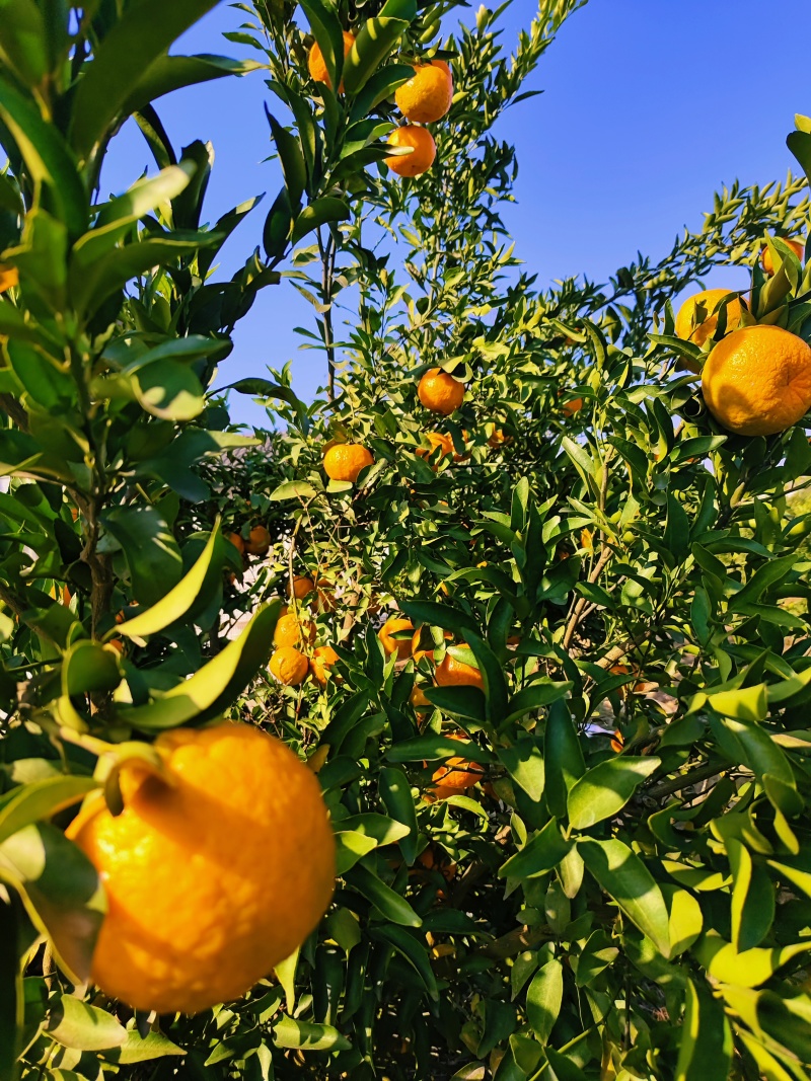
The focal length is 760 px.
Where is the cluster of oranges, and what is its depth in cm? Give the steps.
Pixel: (409, 102)
Opposite edges: (316, 43), (436, 144)
Apparent size = √((436 − 316)² + (144 − 43)²) = 157 px
Actual size ≈ 15.6 cm
Depth = focal length × actual size / apparent size = 760 × 15.6 / 157 = 75.5 cm
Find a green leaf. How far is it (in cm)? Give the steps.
Pixel: (211, 680)
Opposite edges: (142, 729), (280, 607)
Apparent size = √((280 − 142)² + (729 − 607)²) = 184 px
Actual size ≈ 5.9 cm
Depth = focal length × actual size / apparent size = 760 × 5.9 / 184 = 24.4 cm
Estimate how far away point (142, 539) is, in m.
0.287
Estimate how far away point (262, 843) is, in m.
0.256
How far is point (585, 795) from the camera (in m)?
0.358
